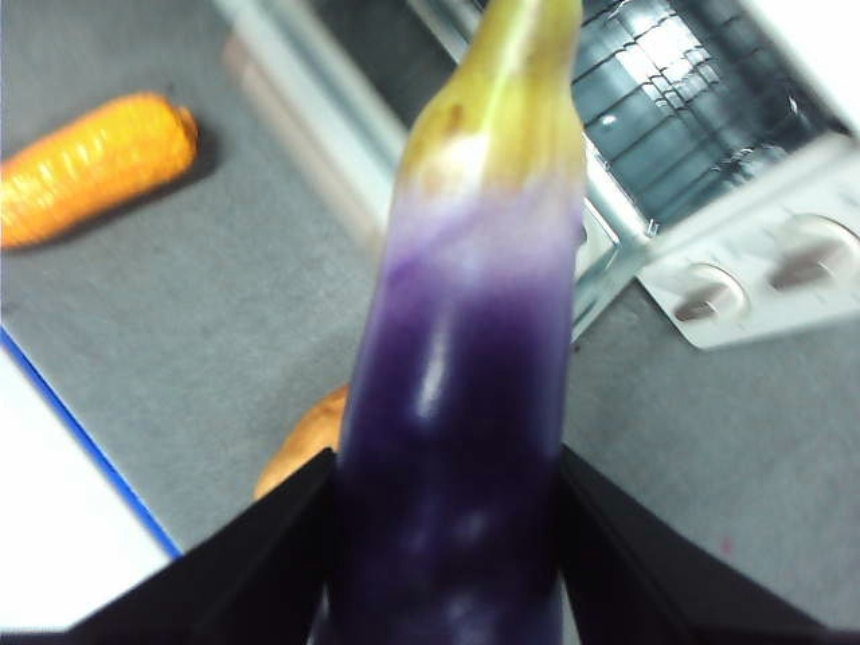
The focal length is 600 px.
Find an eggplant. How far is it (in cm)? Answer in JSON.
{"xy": [464, 336], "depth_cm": 9.0}
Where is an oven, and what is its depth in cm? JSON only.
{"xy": [753, 270], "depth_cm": 30.4}
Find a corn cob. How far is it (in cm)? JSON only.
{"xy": [94, 160], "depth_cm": 31.8}
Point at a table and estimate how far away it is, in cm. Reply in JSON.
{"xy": [202, 308], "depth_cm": 35.0}
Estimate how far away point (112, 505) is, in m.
0.32
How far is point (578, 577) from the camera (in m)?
0.10
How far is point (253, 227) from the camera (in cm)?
36.6
